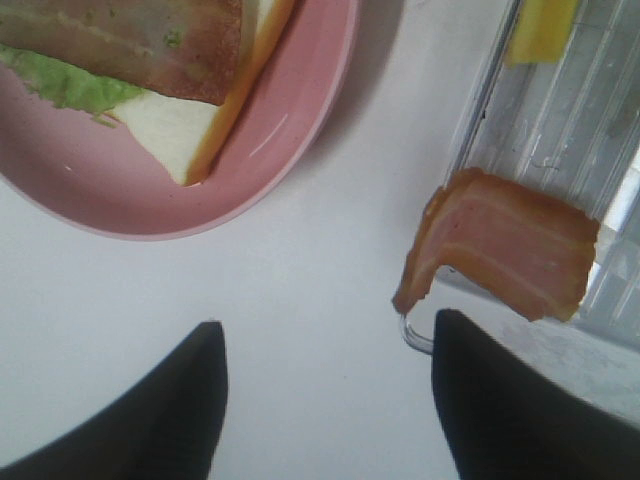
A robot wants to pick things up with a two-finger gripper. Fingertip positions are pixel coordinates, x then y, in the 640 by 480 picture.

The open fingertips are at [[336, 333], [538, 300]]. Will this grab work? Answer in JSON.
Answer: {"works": false, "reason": "finger_hits_object"}

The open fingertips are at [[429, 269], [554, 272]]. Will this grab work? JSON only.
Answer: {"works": false, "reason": "too_narrow"}

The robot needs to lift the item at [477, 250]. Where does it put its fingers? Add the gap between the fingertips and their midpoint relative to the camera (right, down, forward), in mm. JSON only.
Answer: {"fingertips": [[382, 283], [607, 253]], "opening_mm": 90, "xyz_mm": [70, 20, 211]}

